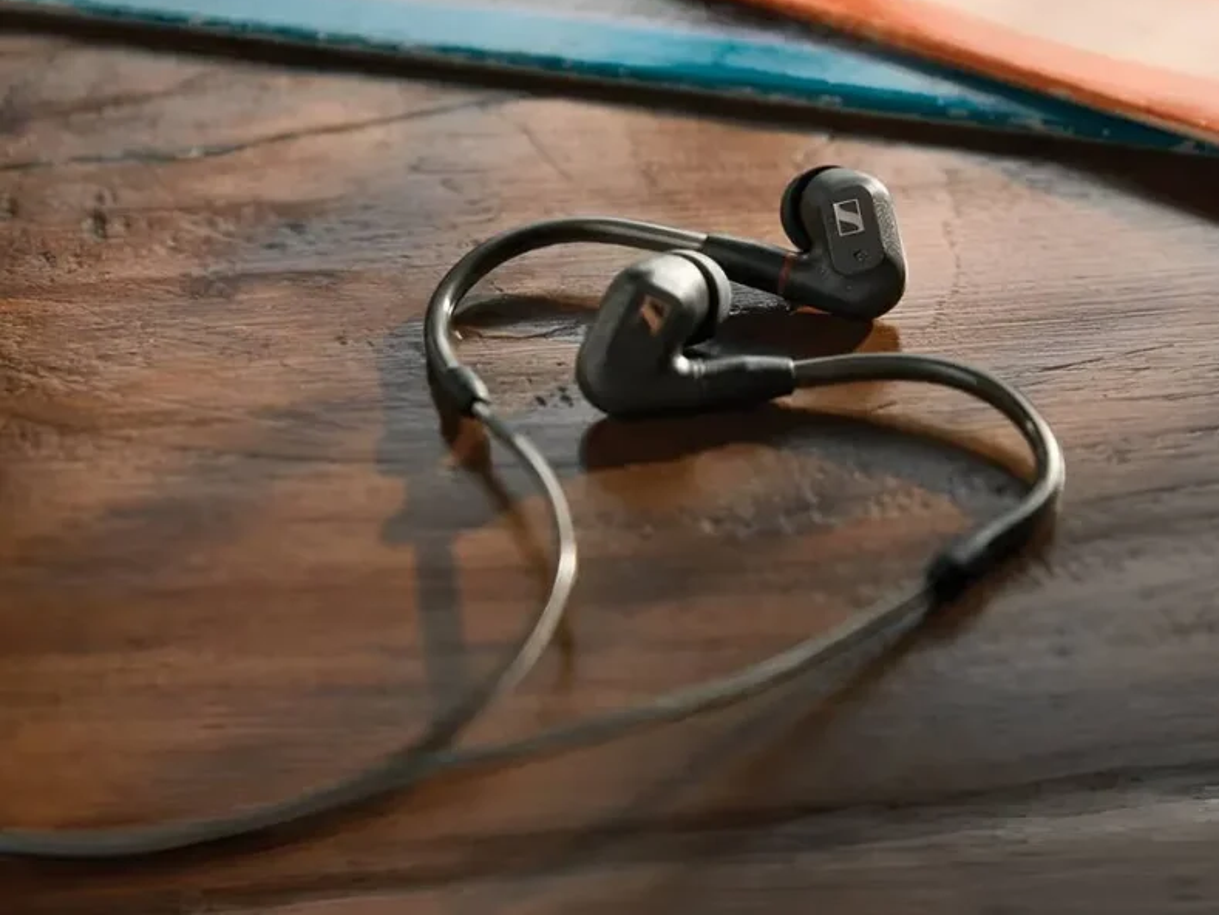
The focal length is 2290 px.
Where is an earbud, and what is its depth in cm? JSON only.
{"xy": [662, 337], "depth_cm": 29.4}
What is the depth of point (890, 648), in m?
0.28
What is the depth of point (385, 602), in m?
0.28
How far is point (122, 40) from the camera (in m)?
0.38
